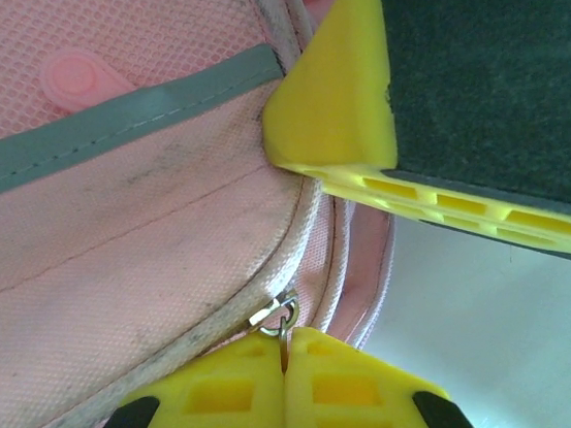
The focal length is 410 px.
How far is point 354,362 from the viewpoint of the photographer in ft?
0.246

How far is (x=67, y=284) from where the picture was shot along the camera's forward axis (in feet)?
0.244

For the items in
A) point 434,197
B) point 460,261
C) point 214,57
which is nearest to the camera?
point 434,197

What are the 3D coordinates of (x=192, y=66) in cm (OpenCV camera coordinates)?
(-2.1, -3.3, 9.0)

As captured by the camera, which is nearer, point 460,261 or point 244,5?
point 244,5

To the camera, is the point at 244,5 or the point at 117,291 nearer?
the point at 117,291

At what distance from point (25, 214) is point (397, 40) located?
0.237 feet

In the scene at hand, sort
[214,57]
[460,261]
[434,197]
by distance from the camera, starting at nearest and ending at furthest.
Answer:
[434,197], [214,57], [460,261]

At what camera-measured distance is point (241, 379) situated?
72mm

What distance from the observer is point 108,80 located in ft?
0.274

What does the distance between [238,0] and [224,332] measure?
0.245ft

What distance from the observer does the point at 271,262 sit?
80 millimetres

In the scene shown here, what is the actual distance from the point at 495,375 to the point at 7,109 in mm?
262

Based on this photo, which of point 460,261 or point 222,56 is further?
point 460,261

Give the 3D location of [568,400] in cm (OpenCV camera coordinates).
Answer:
(17.0, 11.2, 24.8)

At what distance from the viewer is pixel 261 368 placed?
0.074 meters

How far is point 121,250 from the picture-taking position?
0.256 feet

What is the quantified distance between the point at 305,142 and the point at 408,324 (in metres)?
0.176

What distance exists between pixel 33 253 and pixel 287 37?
0.072 metres

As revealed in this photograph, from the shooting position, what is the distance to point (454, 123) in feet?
0.182

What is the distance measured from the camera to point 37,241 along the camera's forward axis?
7.5 cm

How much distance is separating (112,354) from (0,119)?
50 mm

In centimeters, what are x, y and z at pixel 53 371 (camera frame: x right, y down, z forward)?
(-3.9, 2.7, 6.9)
